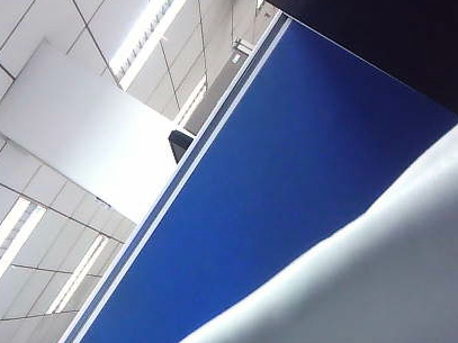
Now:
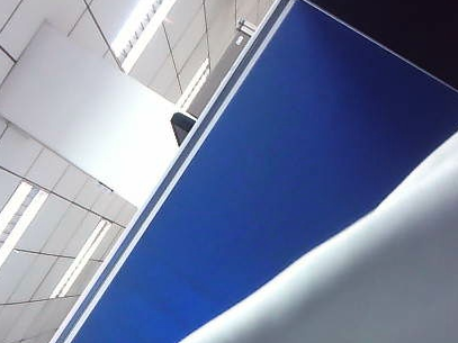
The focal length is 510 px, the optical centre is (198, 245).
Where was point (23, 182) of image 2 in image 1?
[20, 198]
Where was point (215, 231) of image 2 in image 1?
[212, 247]
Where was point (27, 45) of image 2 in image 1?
[26, 63]
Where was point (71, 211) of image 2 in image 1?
[69, 227]
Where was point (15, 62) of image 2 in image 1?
[14, 79]
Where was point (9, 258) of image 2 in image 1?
[6, 273]
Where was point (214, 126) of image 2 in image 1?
[212, 142]
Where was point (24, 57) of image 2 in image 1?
[23, 75]
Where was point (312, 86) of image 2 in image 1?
[307, 104]
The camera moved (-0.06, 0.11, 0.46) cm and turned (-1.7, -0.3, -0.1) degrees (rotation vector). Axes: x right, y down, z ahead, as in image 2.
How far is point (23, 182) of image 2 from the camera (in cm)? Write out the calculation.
Match in image 1: (20, 198)
Lens distortion: small
Corrected for the turn = (20, 198) rotated by (1.7, 0.3, 0.1) degrees = (23, 182)
Shift in x = 23 - 23 = 0 px, too small to triangulate
Estimated depth ~ 295.4 cm
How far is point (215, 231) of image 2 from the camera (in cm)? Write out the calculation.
Match in image 1: (212, 247)
Lens distortion: small
Corrected for the turn = (212, 247) rotated by (1.7, 0.3, 0.1) degrees = (215, 232)
Shift in y = 232 - 231 = 1 px, too small to triangulate
Estimated depth ~ 56.8 cm
